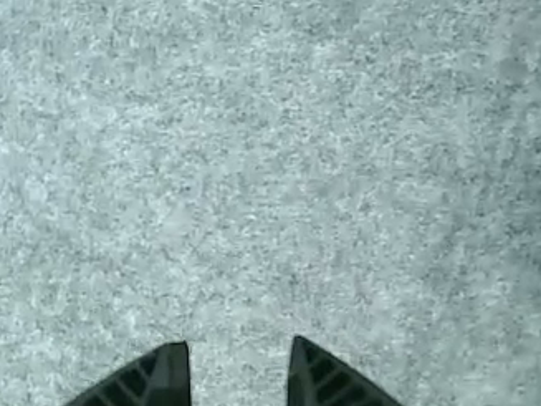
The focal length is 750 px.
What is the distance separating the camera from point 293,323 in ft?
0.819

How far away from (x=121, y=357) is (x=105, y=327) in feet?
0.042

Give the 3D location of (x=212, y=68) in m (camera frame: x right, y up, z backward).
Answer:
(-0.020, 0.047, -0.263)

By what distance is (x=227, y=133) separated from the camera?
0.852 feet

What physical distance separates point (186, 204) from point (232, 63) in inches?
2.03

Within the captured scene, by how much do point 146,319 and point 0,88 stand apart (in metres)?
0.109

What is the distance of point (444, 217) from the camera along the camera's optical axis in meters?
0.235

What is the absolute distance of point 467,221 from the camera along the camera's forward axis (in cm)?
23.3

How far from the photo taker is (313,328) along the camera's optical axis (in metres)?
0.247

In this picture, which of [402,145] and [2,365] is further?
[2,365]

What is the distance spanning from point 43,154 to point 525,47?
174mm

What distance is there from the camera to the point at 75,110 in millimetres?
280

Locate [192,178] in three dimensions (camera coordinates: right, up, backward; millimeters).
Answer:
(-28, 9, -263)

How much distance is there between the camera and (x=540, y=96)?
229 millimetres

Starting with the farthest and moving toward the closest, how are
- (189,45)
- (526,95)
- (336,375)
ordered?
(189,45) > (526,95) > (336,375)

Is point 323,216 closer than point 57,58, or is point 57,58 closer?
point 323,216

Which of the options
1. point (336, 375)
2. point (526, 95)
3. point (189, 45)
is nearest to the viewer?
point (336, 375)

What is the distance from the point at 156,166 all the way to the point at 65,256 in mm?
51

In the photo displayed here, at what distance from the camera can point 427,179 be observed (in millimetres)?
237

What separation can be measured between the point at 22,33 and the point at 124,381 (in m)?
0.208

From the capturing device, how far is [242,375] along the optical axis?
255 millimetres

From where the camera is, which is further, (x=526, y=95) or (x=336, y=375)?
(x=526, y=95)

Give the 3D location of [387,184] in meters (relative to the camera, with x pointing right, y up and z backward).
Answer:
(0.037, 0.006, -0.241)
